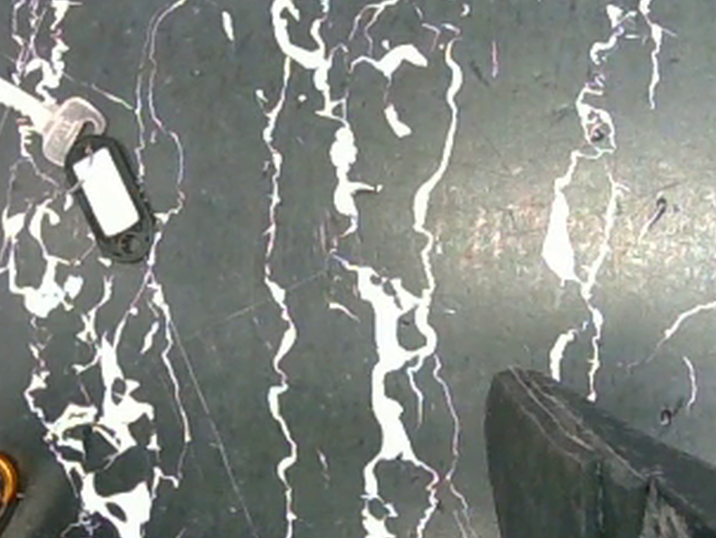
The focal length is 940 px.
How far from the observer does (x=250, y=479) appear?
313 millimetres

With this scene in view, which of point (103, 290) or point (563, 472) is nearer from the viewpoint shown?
point (563, 472)

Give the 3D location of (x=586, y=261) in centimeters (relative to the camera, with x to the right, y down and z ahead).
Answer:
(6.9, -0.2, 29.0)

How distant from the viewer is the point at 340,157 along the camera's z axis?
30.9 cm

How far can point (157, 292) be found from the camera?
32.3 cm

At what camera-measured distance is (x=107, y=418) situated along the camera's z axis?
32.6 cm

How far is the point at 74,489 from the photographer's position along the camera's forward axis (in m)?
0.328

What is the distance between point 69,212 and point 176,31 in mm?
75

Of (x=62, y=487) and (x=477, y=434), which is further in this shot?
(x=62, y=487)

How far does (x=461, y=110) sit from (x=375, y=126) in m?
0.028

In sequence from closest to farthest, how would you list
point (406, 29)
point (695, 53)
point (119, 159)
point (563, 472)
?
point (563, 472), point (695, 53), point (406, 29), point (119, 159)

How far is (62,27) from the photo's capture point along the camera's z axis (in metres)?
0.335

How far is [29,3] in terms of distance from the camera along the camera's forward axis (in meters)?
0.338

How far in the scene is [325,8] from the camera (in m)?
0.312

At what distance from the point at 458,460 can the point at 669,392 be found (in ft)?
0.218

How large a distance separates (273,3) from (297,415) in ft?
0.457

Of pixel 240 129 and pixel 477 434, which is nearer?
pixel 477 434

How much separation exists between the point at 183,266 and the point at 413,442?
0.098m

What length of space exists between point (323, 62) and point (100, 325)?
0.396 ft

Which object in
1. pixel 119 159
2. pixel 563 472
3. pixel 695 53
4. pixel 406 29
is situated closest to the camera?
pixel 563 472

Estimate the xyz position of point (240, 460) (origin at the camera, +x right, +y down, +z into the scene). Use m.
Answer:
(-0.040, 0.065, 0.314)

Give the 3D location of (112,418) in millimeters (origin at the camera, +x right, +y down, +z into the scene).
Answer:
(-87, 53, 325)

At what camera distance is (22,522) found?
332 mm
